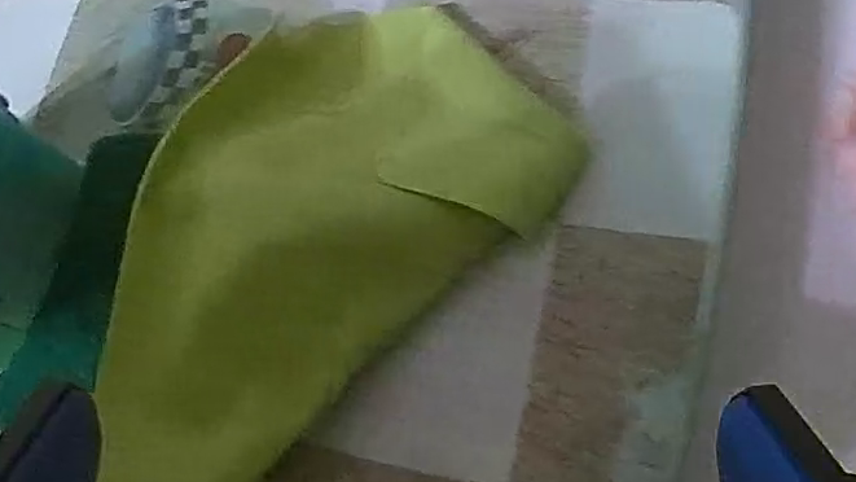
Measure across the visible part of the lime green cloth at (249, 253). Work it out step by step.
True size ≈ 7.0 cm
Endpoints: (157, 154), (356, 369)
Size in the image = sqrt((356 - 157)^2 + (369 - 154)^2) = 293 px
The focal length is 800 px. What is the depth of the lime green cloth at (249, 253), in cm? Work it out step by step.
Distance = focal length * true size / size in the image = 800 * 7.0 / 293 = 19.1 cm
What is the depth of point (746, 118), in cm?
18.4
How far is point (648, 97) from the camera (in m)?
0.199
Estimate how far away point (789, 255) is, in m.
0.170
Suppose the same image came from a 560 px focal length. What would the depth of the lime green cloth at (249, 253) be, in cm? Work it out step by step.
Distance = focal length * true size / size in the image = 560 * 7.0 / 293 = 13.4 cm
